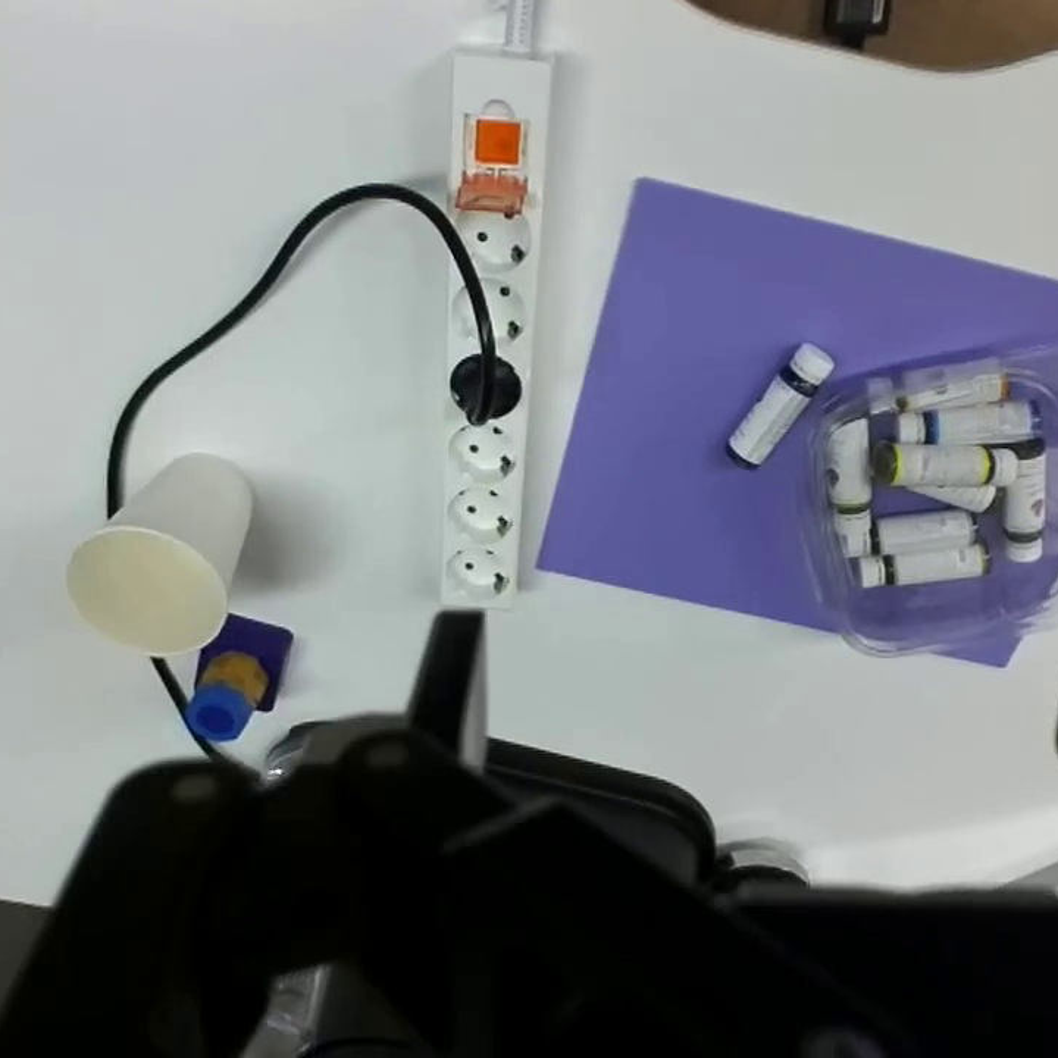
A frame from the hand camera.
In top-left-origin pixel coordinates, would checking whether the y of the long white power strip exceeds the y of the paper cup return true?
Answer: No
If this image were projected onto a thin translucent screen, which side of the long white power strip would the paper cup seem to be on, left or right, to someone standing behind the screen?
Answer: Right
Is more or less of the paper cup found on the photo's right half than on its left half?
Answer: Less
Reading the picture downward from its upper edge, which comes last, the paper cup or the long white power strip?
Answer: The paper cup
